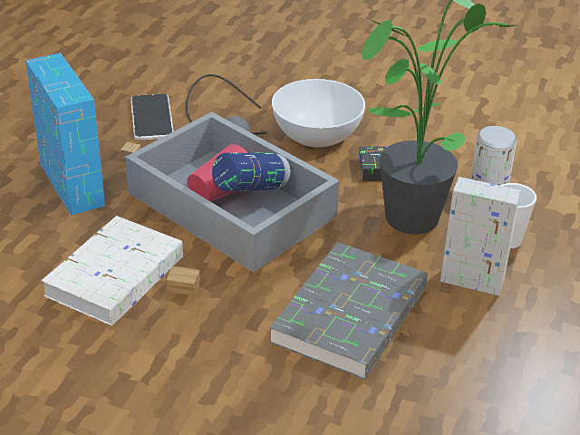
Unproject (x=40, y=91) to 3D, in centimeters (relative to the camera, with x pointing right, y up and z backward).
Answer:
(-40.3, 20.3, -172.9)

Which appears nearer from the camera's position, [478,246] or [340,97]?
[478,246]

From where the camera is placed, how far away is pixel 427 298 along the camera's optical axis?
1.635m

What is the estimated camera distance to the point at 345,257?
1662 millimetres

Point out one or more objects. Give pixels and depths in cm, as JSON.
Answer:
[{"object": "can", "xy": [494, 155], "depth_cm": 176.5}, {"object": "block", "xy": [183, 280], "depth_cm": 162.0}]

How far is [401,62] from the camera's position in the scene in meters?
1.569

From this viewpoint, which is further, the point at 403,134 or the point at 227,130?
the point at 403,134

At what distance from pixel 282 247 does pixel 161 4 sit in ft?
2.996

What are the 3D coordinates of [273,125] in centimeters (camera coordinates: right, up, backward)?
(-3.2, 17.3, -201.4)

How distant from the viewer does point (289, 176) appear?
5.862 ft

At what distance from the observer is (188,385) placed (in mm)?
1481

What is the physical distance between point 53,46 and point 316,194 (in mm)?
814

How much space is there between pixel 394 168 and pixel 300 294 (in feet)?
0.900

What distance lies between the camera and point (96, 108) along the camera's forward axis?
2.049m

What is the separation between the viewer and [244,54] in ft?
7.310

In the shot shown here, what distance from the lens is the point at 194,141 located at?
1.887m

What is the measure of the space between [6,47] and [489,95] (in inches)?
39.30
